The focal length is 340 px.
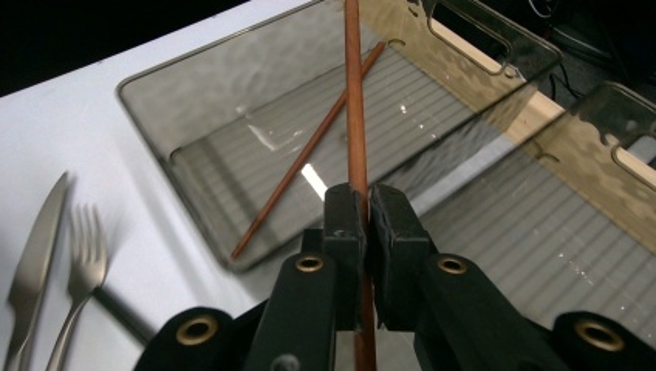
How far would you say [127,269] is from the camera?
0.753 feet

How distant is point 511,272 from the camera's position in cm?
22.6

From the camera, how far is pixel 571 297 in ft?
0.71

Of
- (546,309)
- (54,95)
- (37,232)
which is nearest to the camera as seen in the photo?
(546,309)

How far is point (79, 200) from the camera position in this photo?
258mm

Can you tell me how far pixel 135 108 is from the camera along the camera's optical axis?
0.23 m

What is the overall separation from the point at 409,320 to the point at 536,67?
9.77 inches

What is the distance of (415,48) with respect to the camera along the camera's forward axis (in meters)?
0.33

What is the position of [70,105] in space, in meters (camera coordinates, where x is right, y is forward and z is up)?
(-0.237, 0.307, 0.073)

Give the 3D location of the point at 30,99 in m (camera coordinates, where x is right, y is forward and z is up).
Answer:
(-0.277, 0.311, 0.080)

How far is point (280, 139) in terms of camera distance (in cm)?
28.4

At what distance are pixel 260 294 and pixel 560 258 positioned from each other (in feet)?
0.68

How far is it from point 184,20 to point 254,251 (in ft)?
0.96

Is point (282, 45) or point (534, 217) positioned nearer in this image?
point (534, 217)

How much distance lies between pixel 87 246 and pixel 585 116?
363 millimetres

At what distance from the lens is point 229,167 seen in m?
0.27

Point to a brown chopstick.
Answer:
(353, 108)

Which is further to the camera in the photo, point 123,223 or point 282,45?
point 282,45
